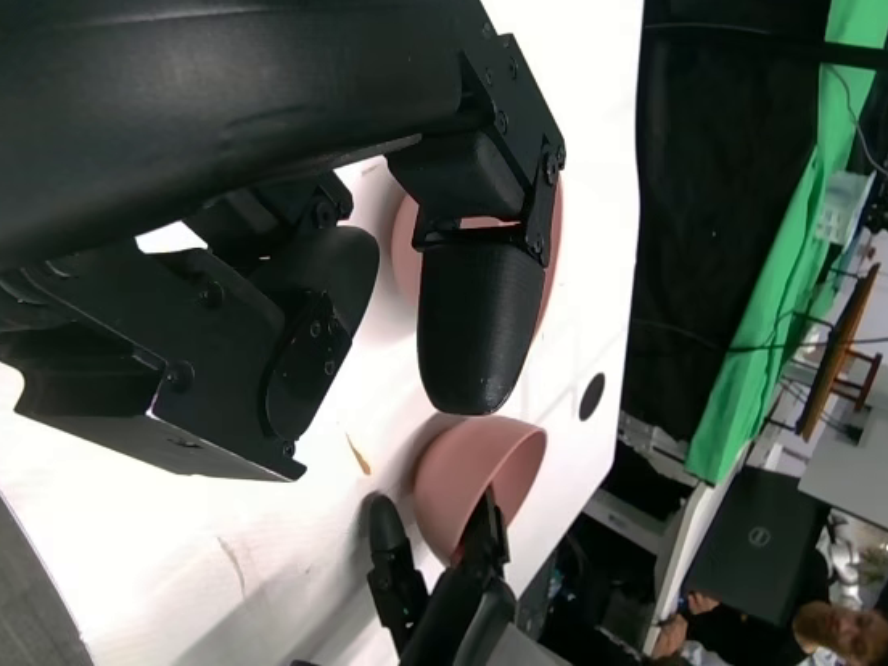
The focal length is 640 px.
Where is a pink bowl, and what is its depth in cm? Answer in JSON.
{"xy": [485, 452], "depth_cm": 43.2}
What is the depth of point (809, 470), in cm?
151.1
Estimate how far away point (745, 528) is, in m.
1.53
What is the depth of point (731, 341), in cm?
106.0
